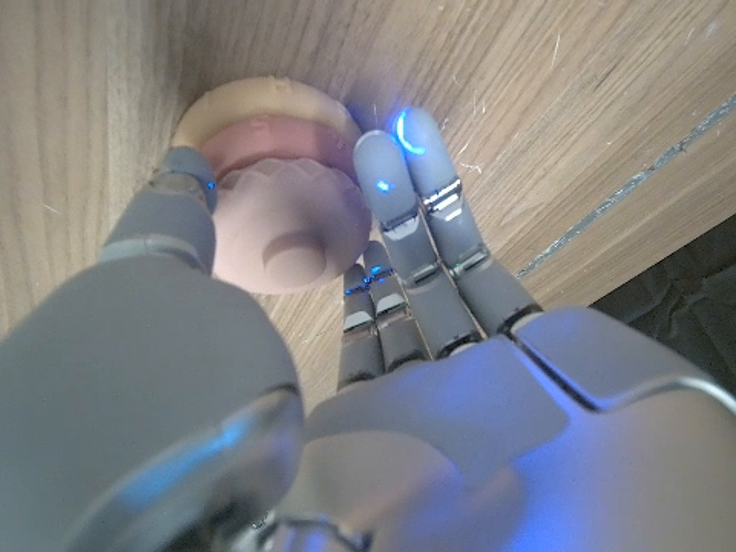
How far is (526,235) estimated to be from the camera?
30.2 centimetres

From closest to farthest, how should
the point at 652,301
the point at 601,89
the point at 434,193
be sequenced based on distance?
the point at 434,193, the point at 601,89, the point at 652,301

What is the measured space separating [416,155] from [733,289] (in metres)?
0.52

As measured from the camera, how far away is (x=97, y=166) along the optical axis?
163 mm

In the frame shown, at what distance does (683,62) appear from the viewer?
0.623 ft

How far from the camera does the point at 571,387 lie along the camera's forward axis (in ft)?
0.21

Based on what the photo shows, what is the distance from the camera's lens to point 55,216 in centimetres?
17.8

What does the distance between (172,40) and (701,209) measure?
0.50 metres

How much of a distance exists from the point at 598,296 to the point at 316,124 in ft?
1.75

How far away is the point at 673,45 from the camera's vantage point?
17.9 centimetres

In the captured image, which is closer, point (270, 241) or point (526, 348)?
point (526, 348)

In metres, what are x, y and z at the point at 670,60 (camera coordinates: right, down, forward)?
(0.177, -0.115, 0.187)

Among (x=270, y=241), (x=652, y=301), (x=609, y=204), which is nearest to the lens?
(x=270, y=241)

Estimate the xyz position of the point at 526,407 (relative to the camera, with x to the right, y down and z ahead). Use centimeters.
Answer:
(3.0, 2.3, 6.2)

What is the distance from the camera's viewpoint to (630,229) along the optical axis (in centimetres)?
34.7

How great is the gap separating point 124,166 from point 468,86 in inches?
6.50

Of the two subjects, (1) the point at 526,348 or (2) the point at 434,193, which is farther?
(2) the point at 434,193

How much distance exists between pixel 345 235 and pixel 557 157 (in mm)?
177

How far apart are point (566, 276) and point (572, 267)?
0.065ft

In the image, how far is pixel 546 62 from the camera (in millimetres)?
171

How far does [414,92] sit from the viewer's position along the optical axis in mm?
167

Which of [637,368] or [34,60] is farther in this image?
[34,60]

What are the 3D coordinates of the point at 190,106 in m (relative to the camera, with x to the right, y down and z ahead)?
(-0.072, -0.064, 0.150)
